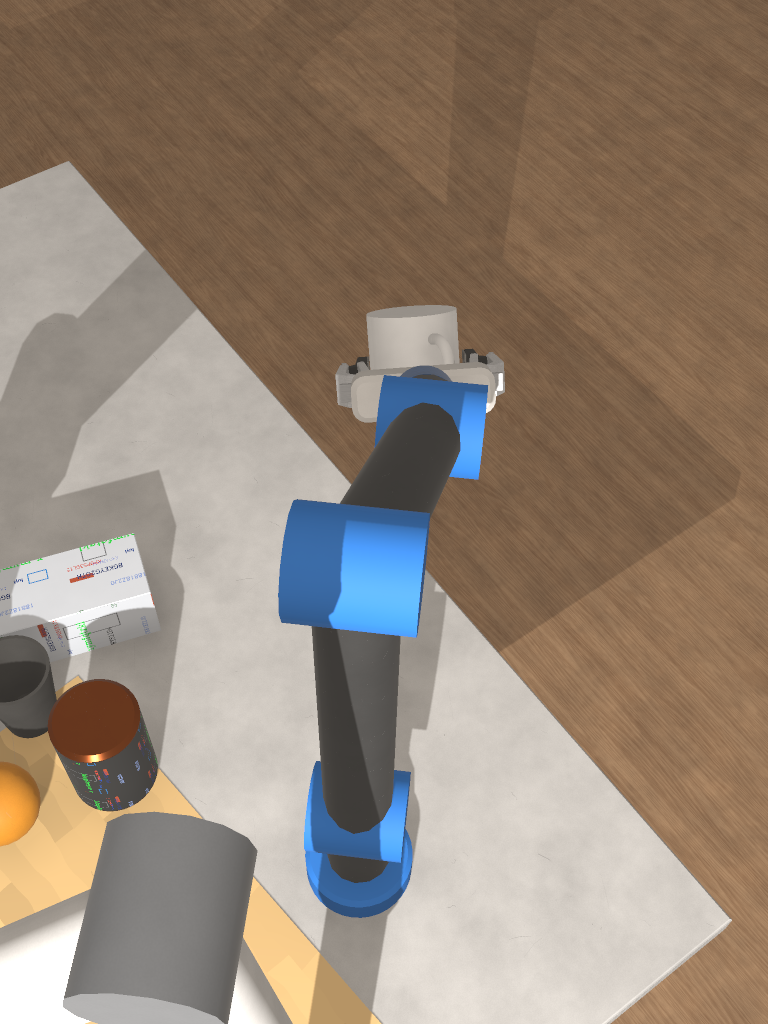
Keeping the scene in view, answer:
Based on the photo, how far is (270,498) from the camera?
1241mm

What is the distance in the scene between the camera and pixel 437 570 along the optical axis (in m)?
2.057

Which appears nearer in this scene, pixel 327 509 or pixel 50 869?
pixel 327 509

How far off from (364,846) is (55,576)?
1.316 feet

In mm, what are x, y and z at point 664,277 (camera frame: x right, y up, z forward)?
(575, 481, 2478)

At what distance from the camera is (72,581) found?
43.26 inches

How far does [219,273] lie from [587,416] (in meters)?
0.808

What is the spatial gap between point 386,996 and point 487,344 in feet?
5.208

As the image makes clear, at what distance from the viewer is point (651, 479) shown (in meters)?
2.175

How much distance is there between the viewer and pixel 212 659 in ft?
3.713

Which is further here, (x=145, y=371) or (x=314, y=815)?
(x=145, y=371)

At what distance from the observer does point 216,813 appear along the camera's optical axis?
1044 mm

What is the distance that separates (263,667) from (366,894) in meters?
0.246

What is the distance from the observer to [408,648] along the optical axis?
1141mm

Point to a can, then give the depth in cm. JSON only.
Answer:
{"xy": [103, 744], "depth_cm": 96.0}

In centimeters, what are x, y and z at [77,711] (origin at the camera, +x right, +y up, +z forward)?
(-24.8, -16.1, 97.7)

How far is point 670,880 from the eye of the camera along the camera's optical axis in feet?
3.330
